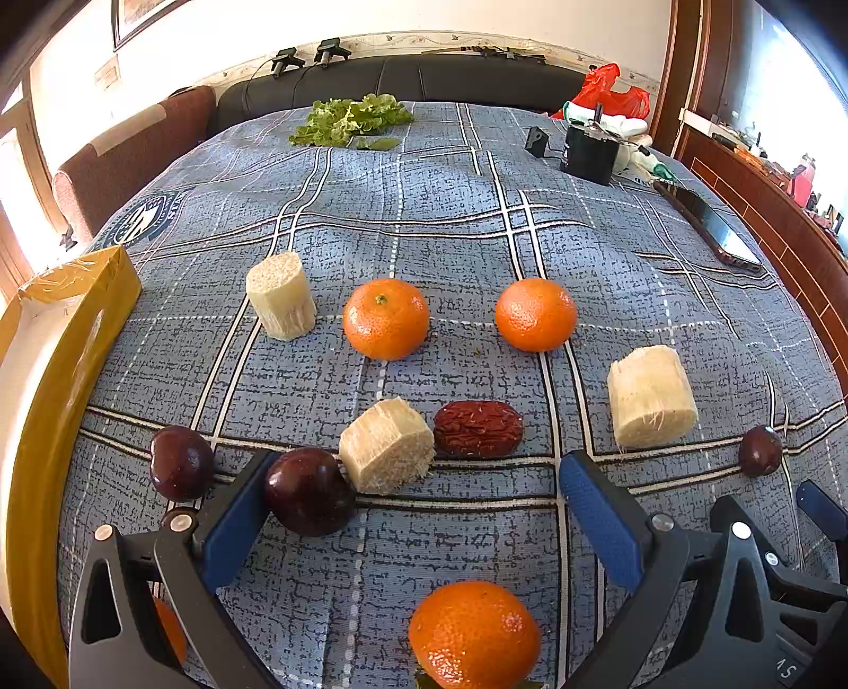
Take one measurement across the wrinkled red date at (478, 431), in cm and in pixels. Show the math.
Physical span ≈ 2.0 cm
Edges: (478, 400), (478, 459)
Span in the image = 459 − 400 = 59 px
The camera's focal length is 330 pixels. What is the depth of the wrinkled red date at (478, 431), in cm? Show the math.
Distance from the camera = focal length × physical span ÷ span in the image = 330 × 2.0 ÷ 59 = 11.2 cm
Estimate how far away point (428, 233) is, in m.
0.194
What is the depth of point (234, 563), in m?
0.063
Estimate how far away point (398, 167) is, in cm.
22.4
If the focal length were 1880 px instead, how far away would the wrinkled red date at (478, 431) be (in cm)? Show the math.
Distance from the camera = focal length × physical span ÷ span in the image = 1880 × 2.0 ÷ 59 = 63.7 cm
